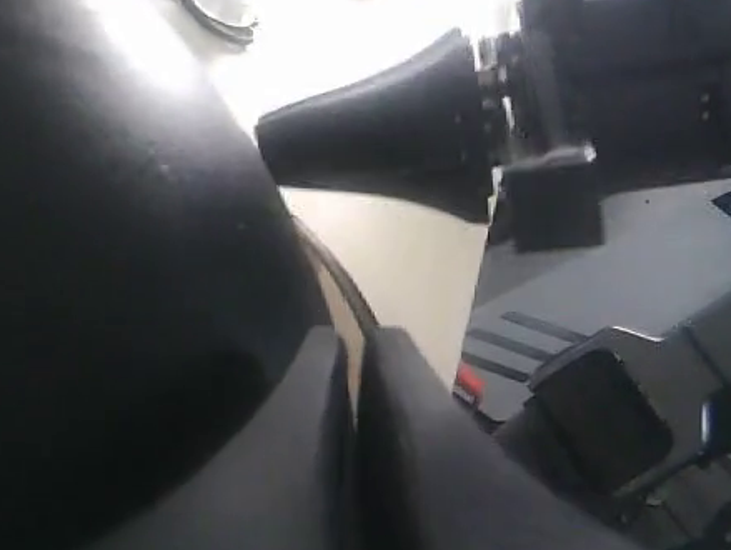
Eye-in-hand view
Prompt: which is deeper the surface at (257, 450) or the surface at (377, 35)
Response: surface at (377, 35)

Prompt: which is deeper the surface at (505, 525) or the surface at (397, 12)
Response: surface at (397, 12)

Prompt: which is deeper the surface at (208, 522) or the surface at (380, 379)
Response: surface at (380, 379)

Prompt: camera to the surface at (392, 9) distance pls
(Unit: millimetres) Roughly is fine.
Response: 1104

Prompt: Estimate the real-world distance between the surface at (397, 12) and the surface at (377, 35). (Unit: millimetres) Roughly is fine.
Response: 91

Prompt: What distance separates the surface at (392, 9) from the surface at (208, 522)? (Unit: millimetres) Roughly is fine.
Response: 1106

